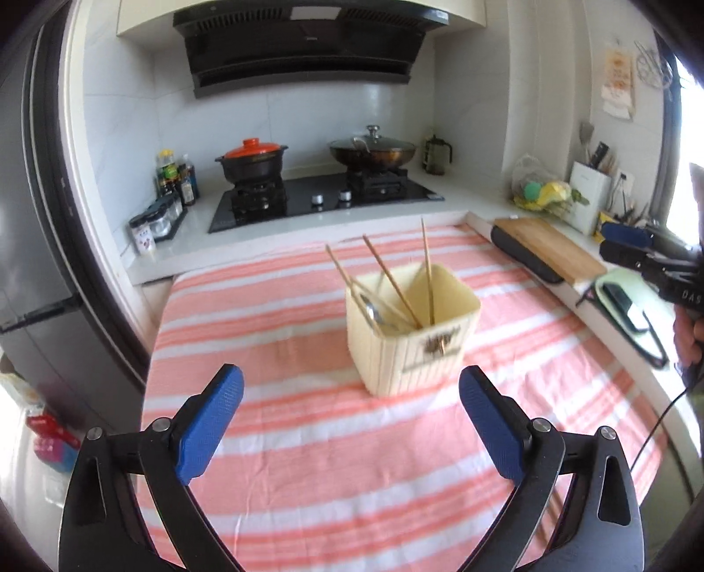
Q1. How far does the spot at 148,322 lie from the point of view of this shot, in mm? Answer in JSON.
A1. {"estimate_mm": 635}

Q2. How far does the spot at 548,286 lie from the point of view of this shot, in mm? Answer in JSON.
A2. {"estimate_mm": 526}

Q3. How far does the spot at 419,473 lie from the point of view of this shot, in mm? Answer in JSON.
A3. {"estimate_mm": 270}

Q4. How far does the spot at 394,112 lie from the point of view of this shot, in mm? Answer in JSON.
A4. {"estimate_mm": 1045}

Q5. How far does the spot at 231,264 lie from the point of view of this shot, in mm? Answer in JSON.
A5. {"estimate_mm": 642}

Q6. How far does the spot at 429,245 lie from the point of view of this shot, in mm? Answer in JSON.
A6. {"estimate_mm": 696}

